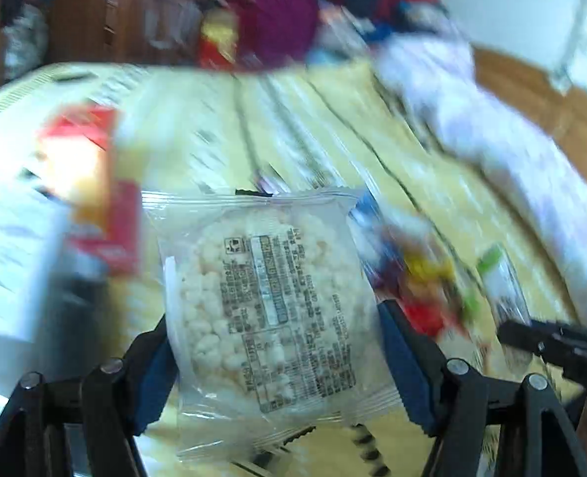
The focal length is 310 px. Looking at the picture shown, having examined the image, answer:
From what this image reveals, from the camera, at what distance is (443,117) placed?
81.2 centimetres

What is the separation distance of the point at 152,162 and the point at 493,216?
73.3cm

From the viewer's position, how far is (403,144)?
0.828 m

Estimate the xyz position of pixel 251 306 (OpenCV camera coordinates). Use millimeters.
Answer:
(-13, 21, 91)

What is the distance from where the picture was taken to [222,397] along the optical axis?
0.080 meters

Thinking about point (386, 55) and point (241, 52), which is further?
point (241, 52)

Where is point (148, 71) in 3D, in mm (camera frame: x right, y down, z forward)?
(-542, -631, 926)

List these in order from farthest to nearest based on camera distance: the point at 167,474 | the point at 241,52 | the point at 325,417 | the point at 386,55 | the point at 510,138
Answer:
the point at 241,52 → the point at 386,55 → the point at 510,138 → the point at 167,474 → the point at 325,417

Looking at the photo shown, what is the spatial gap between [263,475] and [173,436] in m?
0.077

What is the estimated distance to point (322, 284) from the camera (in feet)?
0.333

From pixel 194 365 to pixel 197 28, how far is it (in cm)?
200.3

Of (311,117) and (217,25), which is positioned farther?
(217,25)

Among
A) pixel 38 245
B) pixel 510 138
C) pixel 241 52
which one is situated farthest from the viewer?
pixel 241 52

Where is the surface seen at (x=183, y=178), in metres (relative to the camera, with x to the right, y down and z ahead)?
(-0.179, -0.098, 0.465)

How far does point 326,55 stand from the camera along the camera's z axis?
1.456 metres

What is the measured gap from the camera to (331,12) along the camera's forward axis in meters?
1.325

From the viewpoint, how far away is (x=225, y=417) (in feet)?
0.260

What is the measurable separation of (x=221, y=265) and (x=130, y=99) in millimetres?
810

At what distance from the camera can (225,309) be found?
0.289 feet

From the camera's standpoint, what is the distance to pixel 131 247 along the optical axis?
320 mm

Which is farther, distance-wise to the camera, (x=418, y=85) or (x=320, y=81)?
(x=320, y=81)

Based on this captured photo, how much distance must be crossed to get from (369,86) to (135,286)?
4.124 feet

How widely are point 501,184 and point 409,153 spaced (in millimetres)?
274
